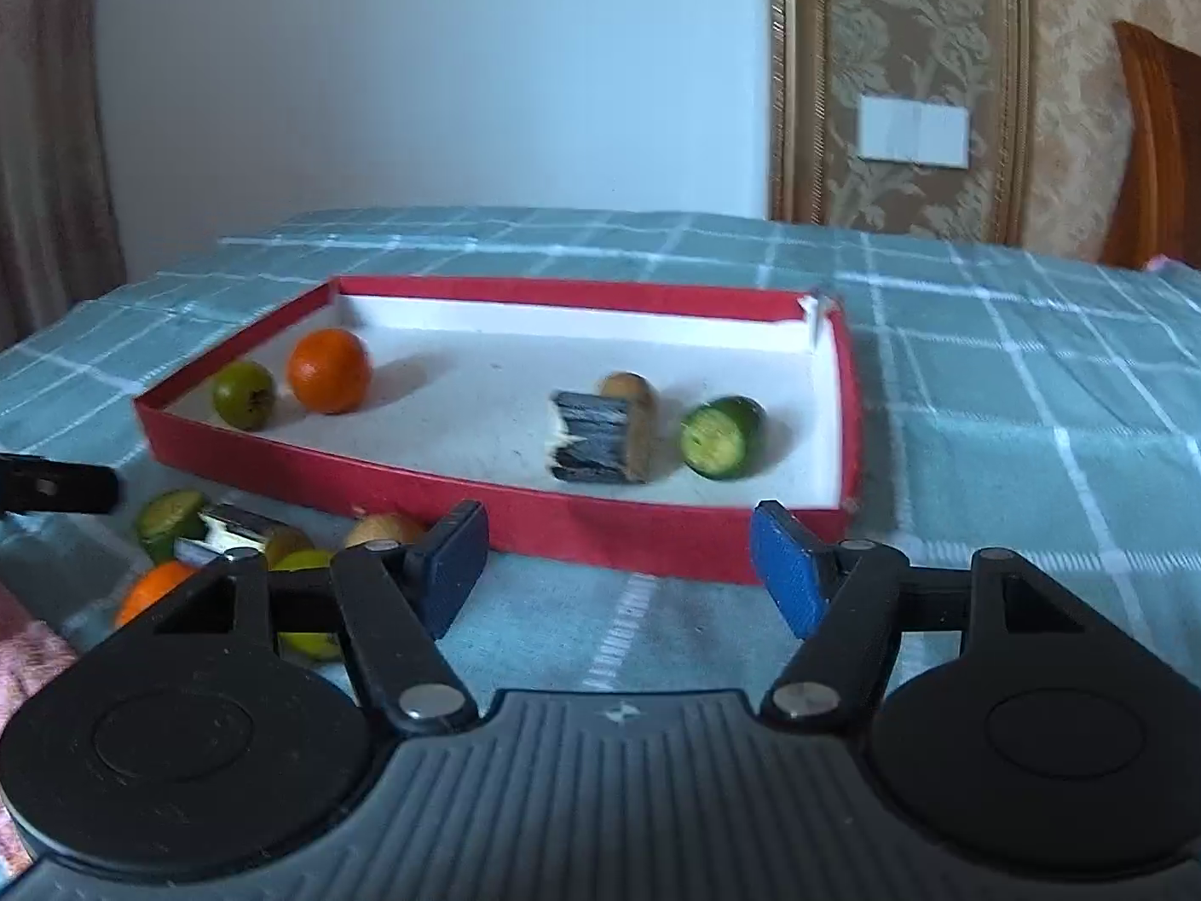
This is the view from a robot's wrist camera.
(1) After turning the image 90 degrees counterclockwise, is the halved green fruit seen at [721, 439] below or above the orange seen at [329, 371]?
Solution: Above
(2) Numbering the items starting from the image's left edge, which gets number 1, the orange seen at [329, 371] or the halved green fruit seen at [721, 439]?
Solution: The orange
